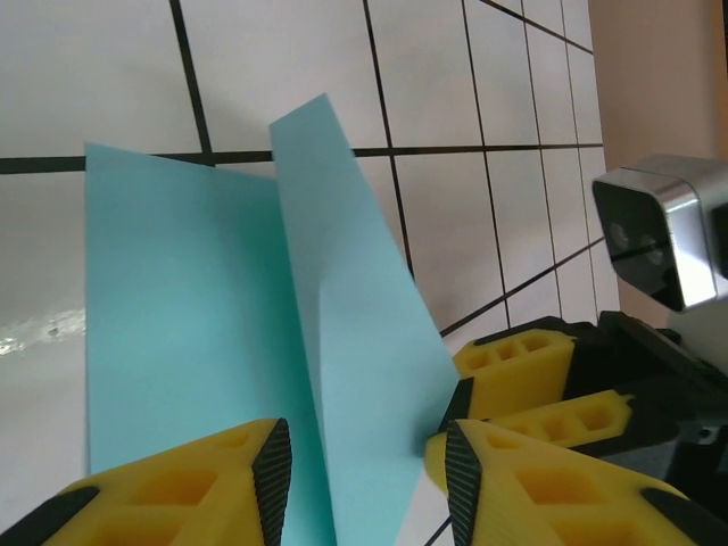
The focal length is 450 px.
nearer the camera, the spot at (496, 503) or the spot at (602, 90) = spot at (496, 503)
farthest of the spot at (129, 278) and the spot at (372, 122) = spot at (372, 122)
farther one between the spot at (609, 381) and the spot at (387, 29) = spot at (387, 29)
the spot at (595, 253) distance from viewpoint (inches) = 18.4
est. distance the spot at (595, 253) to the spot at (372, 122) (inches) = 13.9
